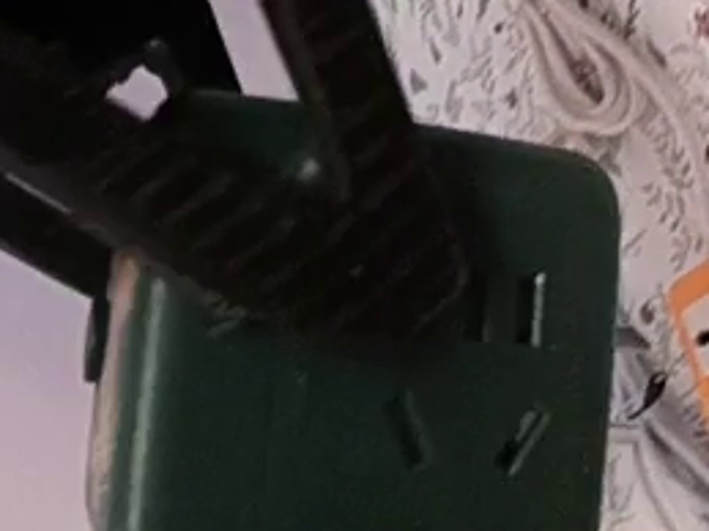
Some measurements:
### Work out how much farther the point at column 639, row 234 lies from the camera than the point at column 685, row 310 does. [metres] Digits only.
0.071

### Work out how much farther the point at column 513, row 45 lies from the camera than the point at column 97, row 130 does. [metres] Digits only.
0.497

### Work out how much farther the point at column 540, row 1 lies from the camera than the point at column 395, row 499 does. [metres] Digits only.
0.408

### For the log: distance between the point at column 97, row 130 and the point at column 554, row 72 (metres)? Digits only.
0.436

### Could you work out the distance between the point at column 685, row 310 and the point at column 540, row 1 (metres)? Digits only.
0.192

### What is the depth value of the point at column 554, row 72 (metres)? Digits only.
0.493

